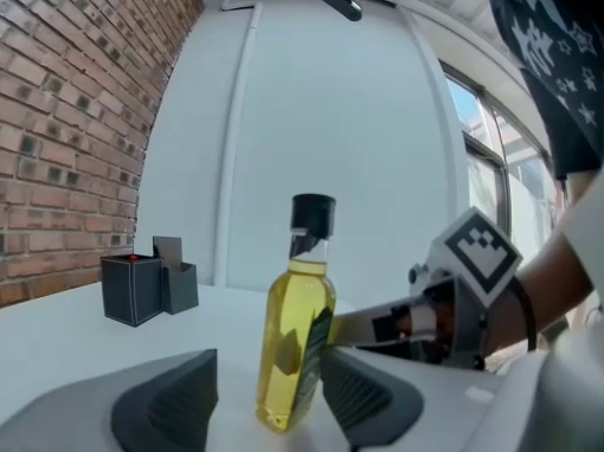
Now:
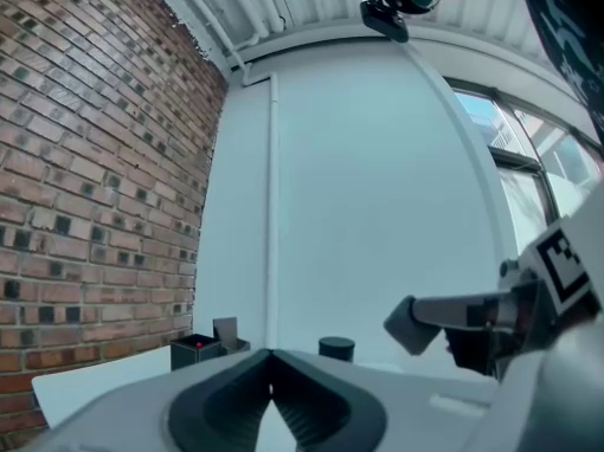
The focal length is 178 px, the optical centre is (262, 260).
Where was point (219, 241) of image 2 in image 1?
[167, 165]
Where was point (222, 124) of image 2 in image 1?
[187, 44]
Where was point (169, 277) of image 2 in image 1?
[107, 202]
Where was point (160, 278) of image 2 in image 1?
[96, 202]
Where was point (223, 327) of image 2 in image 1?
[164, 245]
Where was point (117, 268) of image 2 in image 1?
[47, 186]
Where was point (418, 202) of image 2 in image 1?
[381, 152]
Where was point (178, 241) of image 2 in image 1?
[119, 161]
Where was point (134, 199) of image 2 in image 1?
[74, 107]
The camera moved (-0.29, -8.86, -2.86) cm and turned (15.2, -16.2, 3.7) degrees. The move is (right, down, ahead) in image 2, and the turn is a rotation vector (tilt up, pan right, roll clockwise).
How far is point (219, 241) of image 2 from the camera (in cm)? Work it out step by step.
In image 1: (167, 165)
Lens distortion: too large to triangulate
Depth by eye ≈ 78.2 cm
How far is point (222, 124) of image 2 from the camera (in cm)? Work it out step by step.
In image 1: (187, 44)
Lens distortion: too large to triangulate
Depth by eye ≈ 91.9 cm
